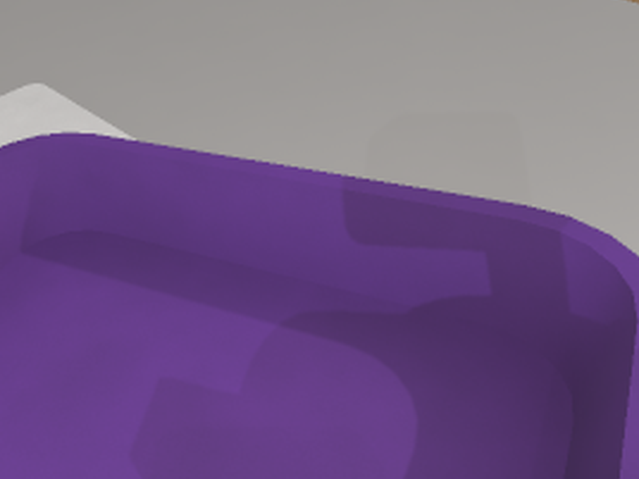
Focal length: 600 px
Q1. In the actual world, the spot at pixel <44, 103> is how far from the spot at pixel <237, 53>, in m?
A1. roughly 0.105 m

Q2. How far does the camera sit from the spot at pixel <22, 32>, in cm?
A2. 38.0 cm from the camera.

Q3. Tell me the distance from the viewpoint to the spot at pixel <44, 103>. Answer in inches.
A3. Estimated at 11.9 in.

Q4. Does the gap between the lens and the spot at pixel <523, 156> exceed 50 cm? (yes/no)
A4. No

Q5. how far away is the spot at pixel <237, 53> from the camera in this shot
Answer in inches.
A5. Approximately 13.4 in.

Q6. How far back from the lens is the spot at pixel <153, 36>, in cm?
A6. Roughly 36.3 cm from the viewpoint.

